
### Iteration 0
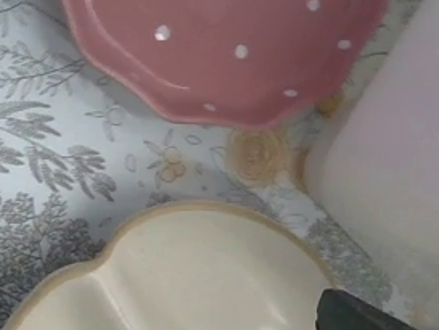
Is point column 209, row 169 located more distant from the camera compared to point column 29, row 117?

yes

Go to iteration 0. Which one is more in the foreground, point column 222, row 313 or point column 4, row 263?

Closer: point column 4, row 263

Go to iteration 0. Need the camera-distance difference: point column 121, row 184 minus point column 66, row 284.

4.9 cm, approximately.


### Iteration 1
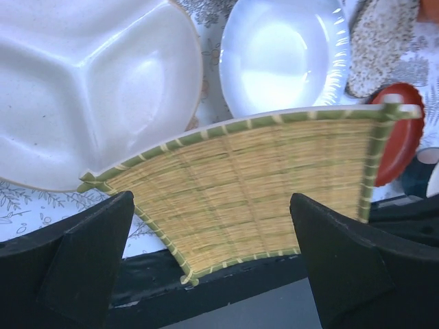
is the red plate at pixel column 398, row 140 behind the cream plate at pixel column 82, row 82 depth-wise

yes

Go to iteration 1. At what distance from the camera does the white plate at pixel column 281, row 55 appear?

About 31.6 cm from the camera.


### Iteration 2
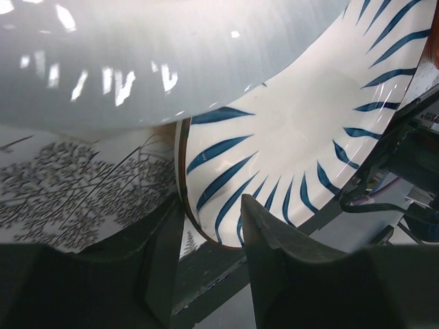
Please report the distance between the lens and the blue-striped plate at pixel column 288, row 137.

Around 17.3 cm.

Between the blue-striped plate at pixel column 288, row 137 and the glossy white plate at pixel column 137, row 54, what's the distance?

Roughly 12.9 cm.

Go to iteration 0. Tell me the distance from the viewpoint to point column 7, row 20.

It's roughly 27.1 cm from the lens.


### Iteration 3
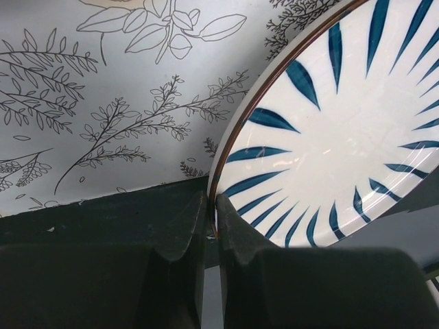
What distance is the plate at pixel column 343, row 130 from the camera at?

Somewhere near 16.0 cm.

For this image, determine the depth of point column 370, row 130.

About 17.1 cm.

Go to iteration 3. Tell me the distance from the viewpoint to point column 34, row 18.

Approximately 8.8 cm.

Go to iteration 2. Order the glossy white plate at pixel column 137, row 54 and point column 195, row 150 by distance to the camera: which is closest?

That's the glossy white plate at pixel column 137, row 54.

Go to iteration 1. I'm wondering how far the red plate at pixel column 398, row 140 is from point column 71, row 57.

Straight line: 52.5 cm.

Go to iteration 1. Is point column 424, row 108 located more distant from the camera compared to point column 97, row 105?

yes

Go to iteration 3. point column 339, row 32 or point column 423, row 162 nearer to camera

It looks like point column 339, row 32 is nearer.

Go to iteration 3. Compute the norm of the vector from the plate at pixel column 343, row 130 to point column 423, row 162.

I get 11.1 cm.

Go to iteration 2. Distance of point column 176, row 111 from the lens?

The depth is 7.3 cm.

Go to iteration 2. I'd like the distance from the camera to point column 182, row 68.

About 7.0 cm from the camera.

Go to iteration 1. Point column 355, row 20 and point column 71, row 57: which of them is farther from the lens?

Point column 355, row 20 is farther.

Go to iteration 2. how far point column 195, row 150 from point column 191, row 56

That's roughly 6.1 cm.

